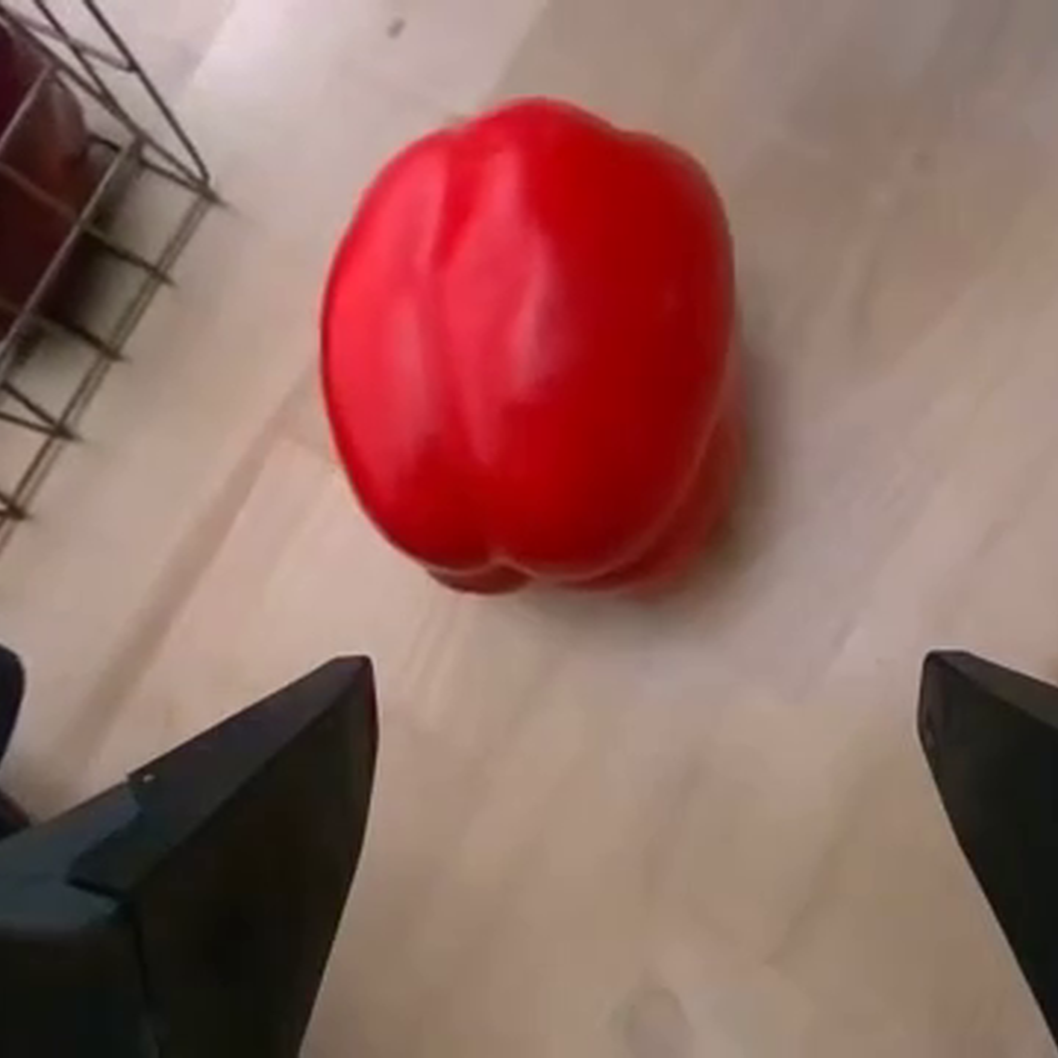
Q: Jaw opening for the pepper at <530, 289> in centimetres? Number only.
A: 6.9
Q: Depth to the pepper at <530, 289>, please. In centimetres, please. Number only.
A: 14.9
